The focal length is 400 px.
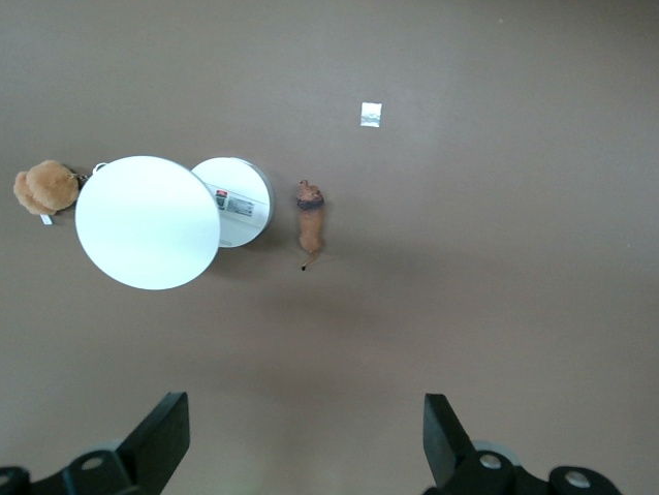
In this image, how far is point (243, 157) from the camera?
0.542 m

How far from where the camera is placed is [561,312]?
57.4cm

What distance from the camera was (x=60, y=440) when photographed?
64.6 cm

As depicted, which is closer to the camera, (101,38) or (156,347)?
(101,38)

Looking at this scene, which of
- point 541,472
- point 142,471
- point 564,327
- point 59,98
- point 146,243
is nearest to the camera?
point 142,471

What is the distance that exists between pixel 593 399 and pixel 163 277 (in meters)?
0.638

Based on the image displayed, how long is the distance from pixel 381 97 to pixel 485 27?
15.3 cm

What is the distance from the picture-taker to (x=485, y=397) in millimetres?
606

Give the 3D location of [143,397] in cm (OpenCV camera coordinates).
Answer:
(-29.2, 23.5, 62.4)

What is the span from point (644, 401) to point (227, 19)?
0.807m

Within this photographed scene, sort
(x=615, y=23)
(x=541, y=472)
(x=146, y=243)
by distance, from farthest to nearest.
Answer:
(x=541, y=472) > (x=615, y=23) > (x=146, y=243)

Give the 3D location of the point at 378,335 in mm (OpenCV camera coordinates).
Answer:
(73, 130, 590)

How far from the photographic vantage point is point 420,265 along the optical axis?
566 millimetres

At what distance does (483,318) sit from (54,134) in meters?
0.652

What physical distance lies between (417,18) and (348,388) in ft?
1.706

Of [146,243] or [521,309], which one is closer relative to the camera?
[146,243]

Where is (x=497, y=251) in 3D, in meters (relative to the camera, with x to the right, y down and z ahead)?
(0.236, 0.006, 0.558)

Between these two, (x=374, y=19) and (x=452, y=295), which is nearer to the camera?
(x=374, y=19)

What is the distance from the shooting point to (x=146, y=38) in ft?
1.685

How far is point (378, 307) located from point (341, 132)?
0.250 meters

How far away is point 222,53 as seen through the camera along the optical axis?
0.514 meters

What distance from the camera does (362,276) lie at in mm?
572

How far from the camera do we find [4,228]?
0.573 meters
